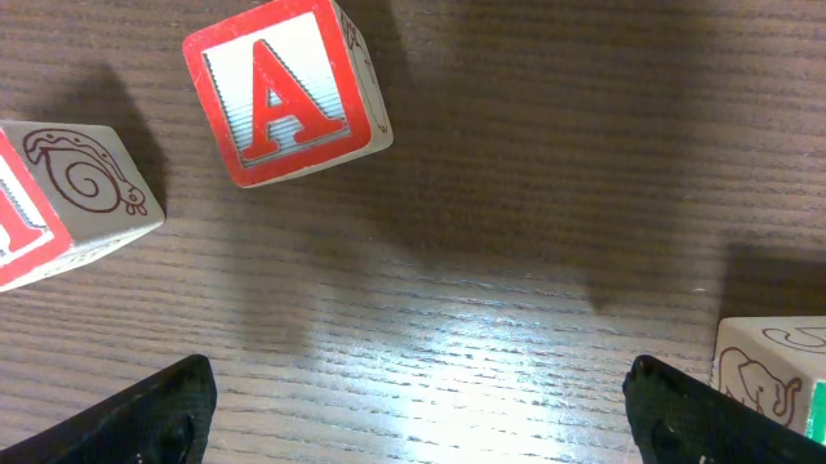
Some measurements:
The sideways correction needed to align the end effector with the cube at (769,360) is 0.08 m right.
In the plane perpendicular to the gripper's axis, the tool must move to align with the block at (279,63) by 0.02 m left and 0.07 m up.
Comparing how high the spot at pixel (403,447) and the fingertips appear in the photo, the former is lower.
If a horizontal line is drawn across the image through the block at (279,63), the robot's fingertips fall below it.
